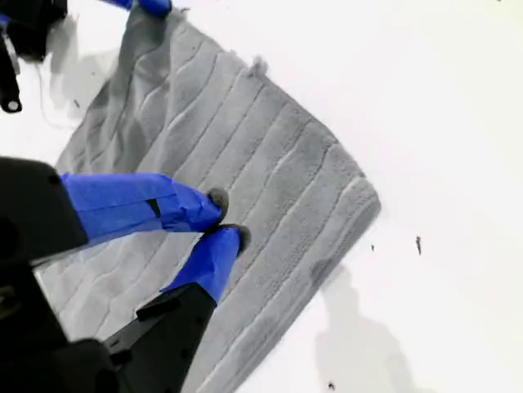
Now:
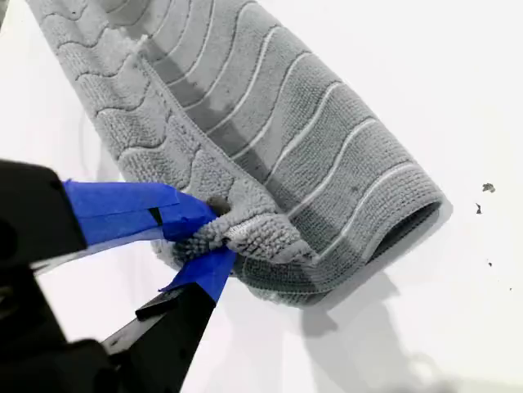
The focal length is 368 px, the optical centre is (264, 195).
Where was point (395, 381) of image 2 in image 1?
out of view
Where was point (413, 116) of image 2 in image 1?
[308, 332]
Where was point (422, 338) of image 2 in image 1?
out of view
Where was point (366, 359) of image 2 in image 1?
out of view
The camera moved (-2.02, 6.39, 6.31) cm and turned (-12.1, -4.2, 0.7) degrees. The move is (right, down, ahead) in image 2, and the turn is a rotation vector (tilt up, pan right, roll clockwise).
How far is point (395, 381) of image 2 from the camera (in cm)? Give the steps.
Same point in image 1: out of view, so can't triangulate
Depth by eye ≈ 14.5 cm
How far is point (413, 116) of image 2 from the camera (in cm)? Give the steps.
Same point in image 1: (308, 332)
Lens distortion: small
Without the rotation = (308, 332) rotated by (12.1, 4.2, -0.7) degrees = (334, 249)
Disparity in y = 249 − 116 = 133 px
Pixels from centre = 249 − 195 = 54 px
Depth = (focal length × move down − pixels from centre × move ahead) ÷ disparity = (368 × 6.39 − 54 × 6.31) ÷ 133 = (2351.52 − 340.74) ÷ 133 = 2010.78 ÷ 133 = 15.1 cm
